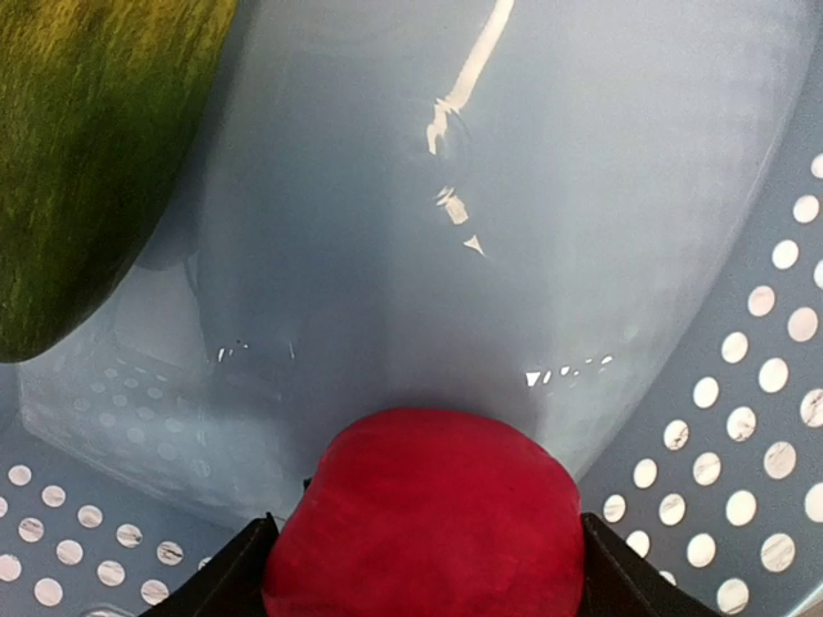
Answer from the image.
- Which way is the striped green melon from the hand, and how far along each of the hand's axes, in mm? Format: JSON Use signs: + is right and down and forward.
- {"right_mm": -44, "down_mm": -99, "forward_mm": -10}
